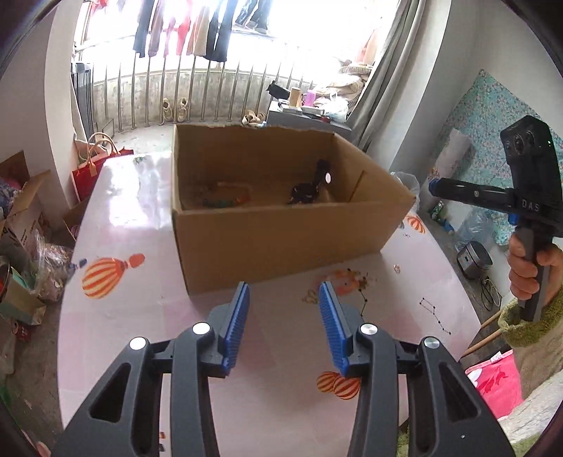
- The spot at column 272, row 311 from the watch seen at column 306, row 190, distance in cm? Number only.
= 23.5
- Estimate the true distance between the box seen at column 282, row 243 and the spot at column 369, row 92. Give it in cm. Number only.
= 162.1
- please estimate depth for the box seen at column 282, row 243
Give it in cm. Number only.
= 19.6
- Estimate the true distance between the spot at column 217, row 58 and the spot at column 112, row 229. Give it in cm. Number only.
= 158.9
- Which of the watch seen at column 306, row 190 and the spot at column 272, row 311 is at the greater distance from the camera?
= watch seen at column 306, row 190
- How far into the scene is the spot at column 112, row 229, counting from the camera in cm? Number only.
= 23.7
- Any idea how far the spot at column 193, row 117 is from the spot at column 184, row 133 in cm? Number only.
= 203.1
